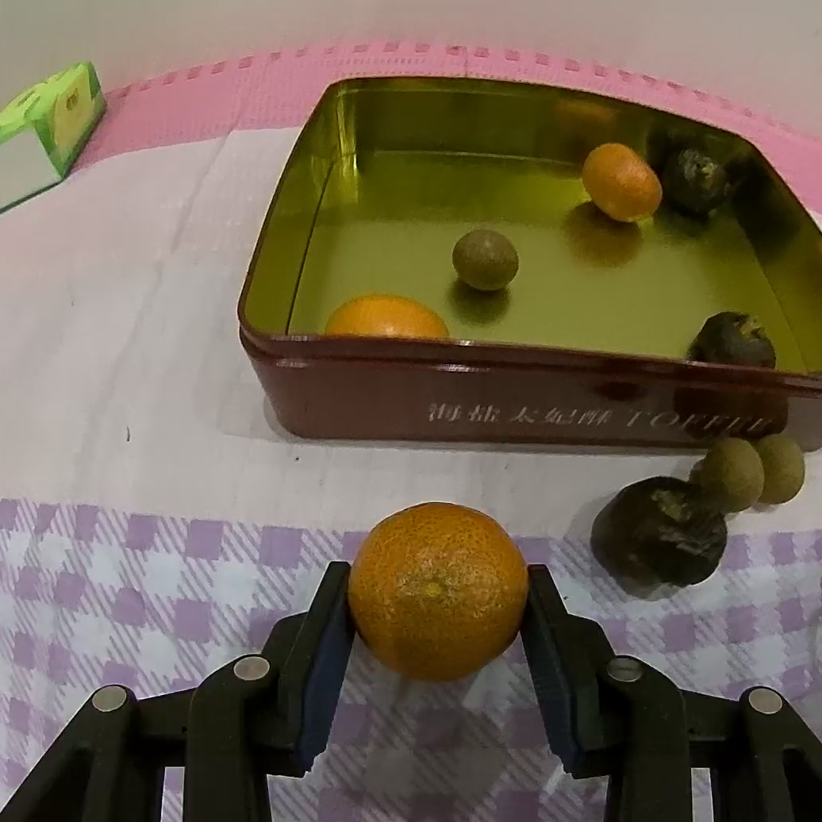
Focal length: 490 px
1. hey which is further back, the dark fruit at 658,531 or the orange mandarin at 437,591
That would be the dark fruit.
2. distance from camera to the dark red tin at 353,395?
It's roughly 13.5cm from the lens.
3. Can you estimate how far the brown longan at 484,258 is from the dark red tin at 353,395?
I get 7.8cm.
4. Can I get the width of the brown longan at 484,258?
Somewhere near 2.6cm.
5. Measure the orange mandarin at 437,591 to the dark fruit at 658,531, straight line.
Roughly 6.7cm in a straight line.
